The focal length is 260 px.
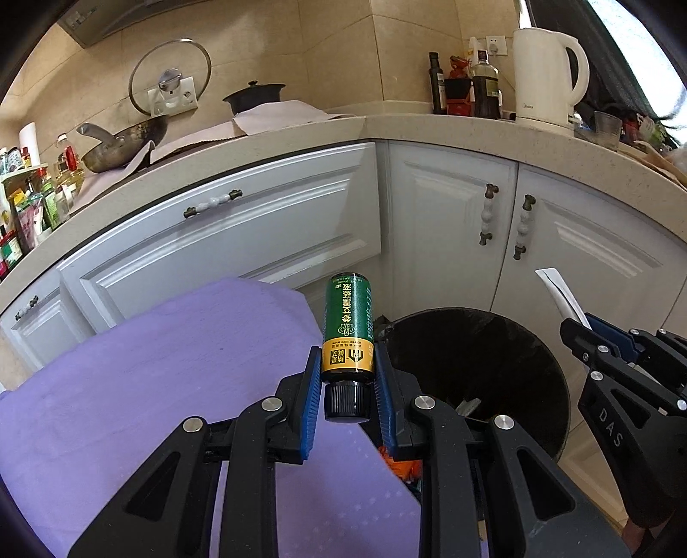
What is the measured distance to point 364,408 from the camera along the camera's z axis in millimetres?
101

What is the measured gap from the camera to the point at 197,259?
47.1 cm

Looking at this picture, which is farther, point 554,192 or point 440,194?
point 440,194

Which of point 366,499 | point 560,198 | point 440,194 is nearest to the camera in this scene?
point 366,499

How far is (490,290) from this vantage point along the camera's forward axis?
0.496 m

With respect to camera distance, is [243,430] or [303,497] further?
[303,497]

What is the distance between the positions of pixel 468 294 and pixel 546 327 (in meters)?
0.205

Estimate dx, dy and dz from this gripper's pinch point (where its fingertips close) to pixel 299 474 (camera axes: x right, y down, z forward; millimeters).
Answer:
(-30, 83, 3)

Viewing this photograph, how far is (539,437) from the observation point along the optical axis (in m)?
0.208

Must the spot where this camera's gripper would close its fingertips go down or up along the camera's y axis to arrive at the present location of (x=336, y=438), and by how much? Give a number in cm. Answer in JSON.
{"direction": "down", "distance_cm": 6.4}

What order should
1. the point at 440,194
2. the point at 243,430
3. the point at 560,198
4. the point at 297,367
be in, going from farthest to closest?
1. the point at 440,194
2. the point at 560,198
3. the point at 297,367
4. the point at 243,430

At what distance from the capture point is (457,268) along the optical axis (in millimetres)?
556

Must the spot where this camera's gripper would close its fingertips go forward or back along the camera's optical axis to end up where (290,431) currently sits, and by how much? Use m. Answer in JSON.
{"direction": "back", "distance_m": 0.061}

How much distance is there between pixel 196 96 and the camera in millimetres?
667

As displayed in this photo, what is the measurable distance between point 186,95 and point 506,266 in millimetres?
1119

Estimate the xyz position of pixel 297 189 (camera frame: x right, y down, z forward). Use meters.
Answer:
(-0.106, -0.209, 0.525)

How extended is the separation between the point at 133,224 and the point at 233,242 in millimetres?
218

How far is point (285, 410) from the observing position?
76 millimetres

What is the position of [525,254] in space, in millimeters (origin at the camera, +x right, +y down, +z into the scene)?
(318, -61, 390)

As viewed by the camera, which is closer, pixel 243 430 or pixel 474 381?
pixel 243 430

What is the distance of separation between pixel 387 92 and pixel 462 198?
443 millimetres

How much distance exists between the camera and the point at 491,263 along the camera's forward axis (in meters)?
0.467

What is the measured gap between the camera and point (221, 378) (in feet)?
0.658

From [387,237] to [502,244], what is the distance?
1.173 ft

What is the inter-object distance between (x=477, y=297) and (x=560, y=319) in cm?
20.5

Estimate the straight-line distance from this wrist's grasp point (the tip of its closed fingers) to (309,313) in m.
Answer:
0.233

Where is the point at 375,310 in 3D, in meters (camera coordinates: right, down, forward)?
(0.100, 0.079, 0.911)
